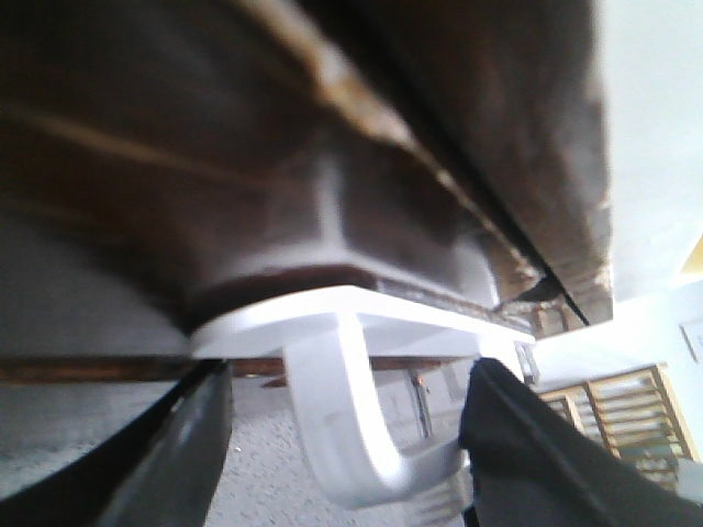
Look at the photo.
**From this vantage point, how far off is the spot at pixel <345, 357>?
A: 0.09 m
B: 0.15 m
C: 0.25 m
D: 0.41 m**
A

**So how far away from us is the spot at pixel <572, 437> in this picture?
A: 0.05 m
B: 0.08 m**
B

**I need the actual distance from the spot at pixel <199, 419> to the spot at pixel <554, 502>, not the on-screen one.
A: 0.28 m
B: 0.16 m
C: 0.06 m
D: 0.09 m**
C

